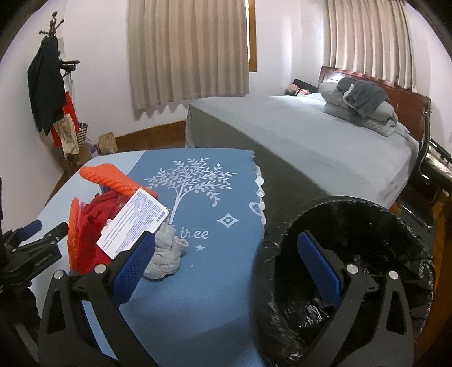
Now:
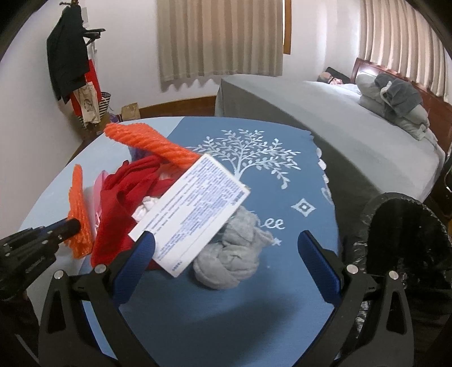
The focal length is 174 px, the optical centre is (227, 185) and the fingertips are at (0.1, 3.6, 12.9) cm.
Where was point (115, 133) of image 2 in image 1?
[87, 175]
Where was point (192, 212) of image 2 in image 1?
[132, 228]
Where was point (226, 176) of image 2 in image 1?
[152, 202]
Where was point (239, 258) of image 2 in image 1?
[161, 256]
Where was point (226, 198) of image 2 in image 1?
[153, 217]
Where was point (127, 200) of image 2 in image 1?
[96, 222]
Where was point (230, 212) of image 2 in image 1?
[156, 226]
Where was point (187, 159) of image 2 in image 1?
[131, 192]
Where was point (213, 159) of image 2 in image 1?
[146, 191]
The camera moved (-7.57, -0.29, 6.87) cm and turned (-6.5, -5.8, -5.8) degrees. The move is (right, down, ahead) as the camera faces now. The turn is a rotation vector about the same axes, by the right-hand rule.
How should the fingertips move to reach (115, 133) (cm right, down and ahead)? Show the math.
In image 1: (87, 175)
Lens distortion: too large to triangulate
Estimated depth ≈ 17.8 cm
Right of the camera ≈ -14.0 cm
Down from the camera ≈ -6.5 cm
Offset = (right, down, depth) − fingertips = (-14.0, -6.5, 17.8) − (0.1, 3.6, 12.9) = (-14.1, -10.1, 4.9) cm
Would the fingertips close on that exact spot? no
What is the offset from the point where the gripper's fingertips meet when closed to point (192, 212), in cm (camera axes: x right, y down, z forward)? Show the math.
In image 1: (132, 228)
Lens distortion: too large to triangulate
Estimated depth ≈ 14.0 cm
Right of the camera ≈ -2.9 cm
Down from the camera ≈ 2.3 cm
Offset = (right, down, depth) − fingertips = (-2.9, 2.3, 14.0) − (0.1, 3.6, 12.9) = (-3.0, -1.3, 1.1) cm
Would the fingertips close on that exact spot? maybe
